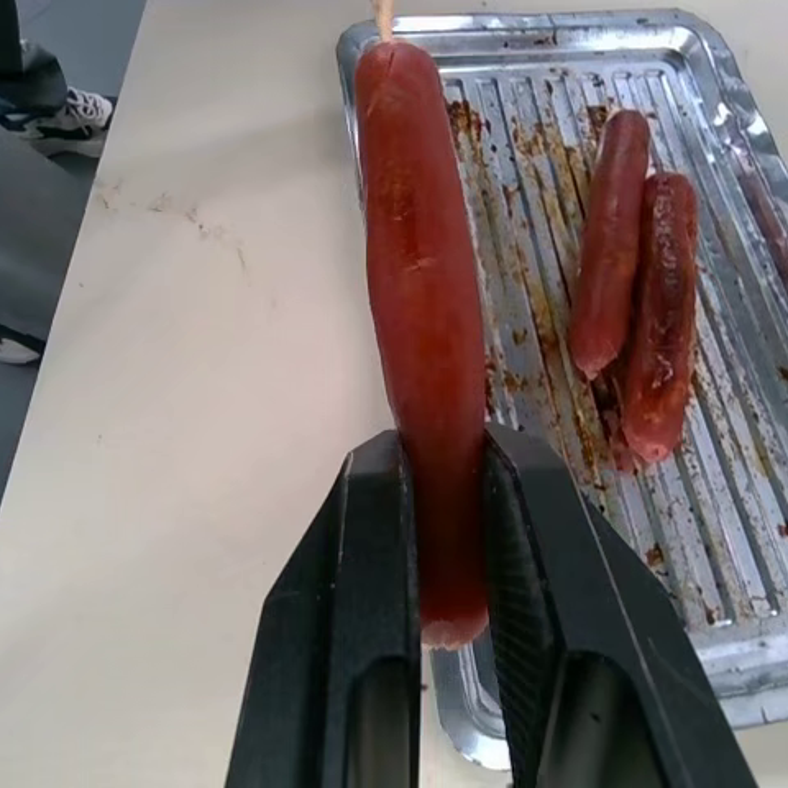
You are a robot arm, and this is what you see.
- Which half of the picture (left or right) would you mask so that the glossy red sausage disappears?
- Right.
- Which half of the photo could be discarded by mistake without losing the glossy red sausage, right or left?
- Left.
